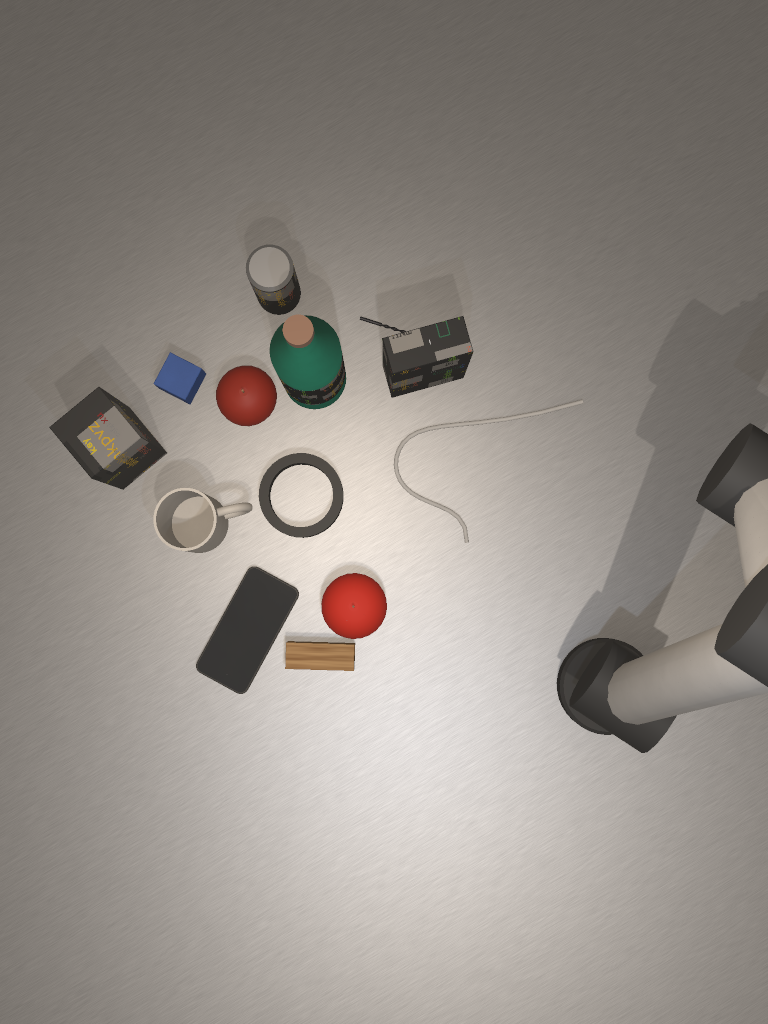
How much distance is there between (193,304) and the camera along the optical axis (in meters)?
1.575

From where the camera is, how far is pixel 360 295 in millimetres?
1576

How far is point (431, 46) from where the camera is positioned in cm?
159.2

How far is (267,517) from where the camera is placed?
1537 mm

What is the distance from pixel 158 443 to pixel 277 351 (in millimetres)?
259

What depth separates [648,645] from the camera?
155.3 centimetres

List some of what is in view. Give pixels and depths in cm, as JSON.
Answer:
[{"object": "box", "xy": [426, 356], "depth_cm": 138.9}, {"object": "mug", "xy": [194, 520], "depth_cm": 155.7}]

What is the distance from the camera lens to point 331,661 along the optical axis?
59.66 inches

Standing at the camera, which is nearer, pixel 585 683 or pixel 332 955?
pixel 585 683

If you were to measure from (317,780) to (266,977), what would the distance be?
0.777ft

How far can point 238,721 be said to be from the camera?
60.97 inches

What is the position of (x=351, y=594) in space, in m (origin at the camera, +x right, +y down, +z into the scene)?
(-0.037, 0.094, 1.487)

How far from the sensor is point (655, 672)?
120.6cm

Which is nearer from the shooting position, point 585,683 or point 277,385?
point 585,683

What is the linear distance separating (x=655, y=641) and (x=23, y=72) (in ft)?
3.378

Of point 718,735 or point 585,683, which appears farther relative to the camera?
point 718,735

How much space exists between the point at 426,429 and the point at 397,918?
1.900 ft

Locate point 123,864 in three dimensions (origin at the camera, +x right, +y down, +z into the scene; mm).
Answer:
(-308, 416, 1540)
